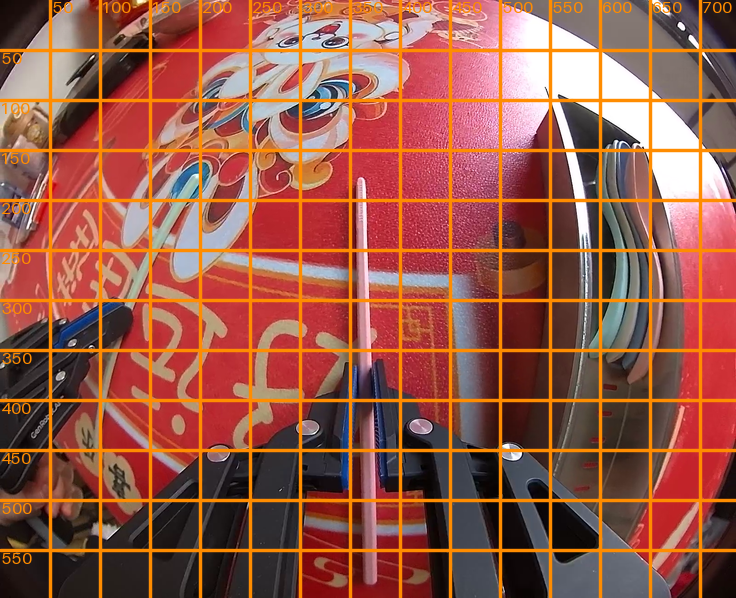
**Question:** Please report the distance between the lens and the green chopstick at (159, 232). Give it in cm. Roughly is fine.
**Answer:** 15

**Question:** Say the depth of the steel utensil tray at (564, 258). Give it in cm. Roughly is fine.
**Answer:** 11

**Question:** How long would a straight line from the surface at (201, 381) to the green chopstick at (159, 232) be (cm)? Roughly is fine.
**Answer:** 10

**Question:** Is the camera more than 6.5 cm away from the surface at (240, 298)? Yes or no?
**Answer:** yes

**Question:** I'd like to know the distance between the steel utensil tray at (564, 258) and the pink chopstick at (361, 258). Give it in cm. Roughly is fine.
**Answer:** 10

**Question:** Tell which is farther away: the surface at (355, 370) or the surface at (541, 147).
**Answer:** surface at (541, 147)

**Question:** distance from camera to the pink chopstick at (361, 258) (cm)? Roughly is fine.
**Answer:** 13

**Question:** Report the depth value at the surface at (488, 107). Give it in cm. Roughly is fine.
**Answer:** 15

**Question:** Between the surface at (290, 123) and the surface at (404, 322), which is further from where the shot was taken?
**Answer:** surface at (290, 123)

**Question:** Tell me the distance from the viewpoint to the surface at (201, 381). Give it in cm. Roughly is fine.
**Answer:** 13

